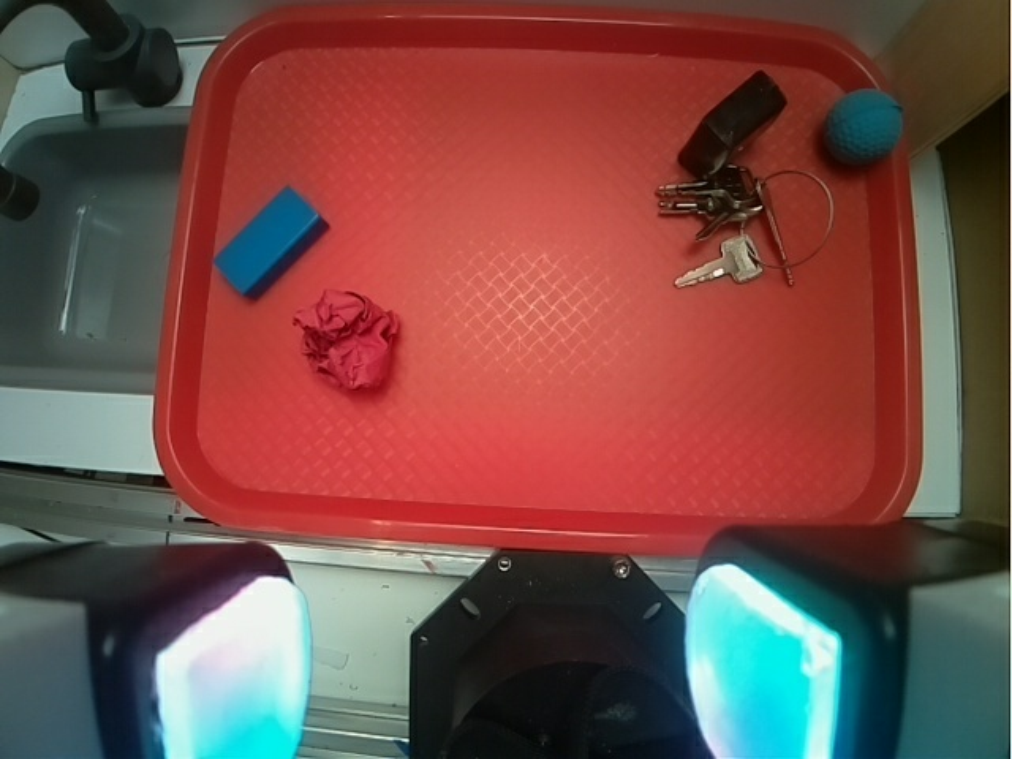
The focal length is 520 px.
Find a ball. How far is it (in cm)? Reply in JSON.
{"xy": [864, 128], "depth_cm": 26.2}
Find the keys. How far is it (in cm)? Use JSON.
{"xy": [739, 261], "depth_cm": 28.3}
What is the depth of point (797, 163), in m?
0.293
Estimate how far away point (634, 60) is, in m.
0.305
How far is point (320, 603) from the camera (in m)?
0.281
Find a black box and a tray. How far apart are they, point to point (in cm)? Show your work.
Black box: at (734, 122), depth ≈ 25.7 cm
Tray: at (538, 516), depth ≈ 27.3 cm
Offset across the image ≈ 22.6 cm
Depth offset = 27.3 - 25.7 = 1.6 cm
Distance = √(offset across the image² + depth offset²) = √(22.6² + 1.6²) = 22.7 cm
